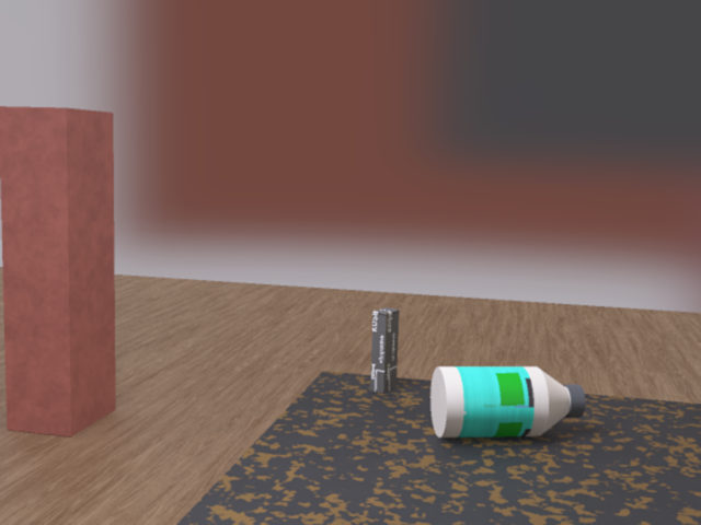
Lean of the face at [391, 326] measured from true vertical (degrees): 0
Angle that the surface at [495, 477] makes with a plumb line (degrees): 90
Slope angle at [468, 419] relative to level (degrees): 78
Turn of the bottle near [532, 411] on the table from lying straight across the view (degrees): 7
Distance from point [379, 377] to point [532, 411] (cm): 19.6
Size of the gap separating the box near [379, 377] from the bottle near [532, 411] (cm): 10.0
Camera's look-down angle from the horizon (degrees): 8
